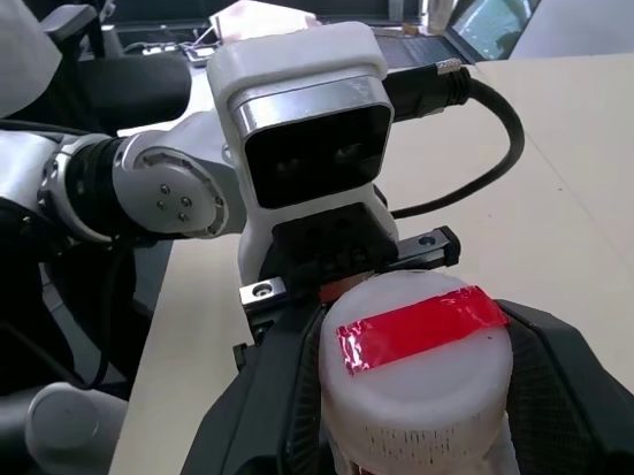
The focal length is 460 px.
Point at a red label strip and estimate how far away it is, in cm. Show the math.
Position in the image: (374, 342)
Edge pixels: (343, 352), (493, 302)
Size in pixels = √((493 − 343)² + (352 − 302)²) = 158 px
True size ≈ 3.0 cm
Depth = focal length × true size / size in pixels = 460 × 3.0 / 158 = 8.7 cm
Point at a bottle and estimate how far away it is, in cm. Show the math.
Position in the image: (415, 345)
Edge pixels: (326, 424), (504, 403)
Size in pixels = √((504 − 326)² + (424 − 403)²) = 179 px
True size ≈ 3.3 cm
Depth = focal length × true size / size in pixels = 460 × 3.3 / 179 = 8.5 cm
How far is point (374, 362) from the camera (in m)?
0.080
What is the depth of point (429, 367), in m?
0.079
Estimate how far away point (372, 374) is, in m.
0.079
